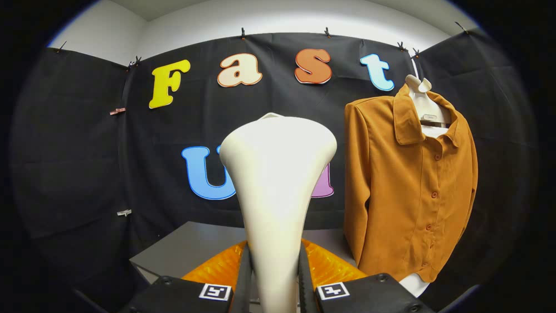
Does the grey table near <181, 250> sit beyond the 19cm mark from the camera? Yes
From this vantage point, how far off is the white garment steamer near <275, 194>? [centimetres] Approx. 11.7cm
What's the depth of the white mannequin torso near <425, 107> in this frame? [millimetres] Approx. 325mm
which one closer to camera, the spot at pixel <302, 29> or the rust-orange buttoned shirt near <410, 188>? The rust-orange buttoned shirt near <410, 188>
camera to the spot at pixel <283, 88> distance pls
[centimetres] Approx. 87.6cm
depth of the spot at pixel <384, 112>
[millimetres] Approx. 345mm
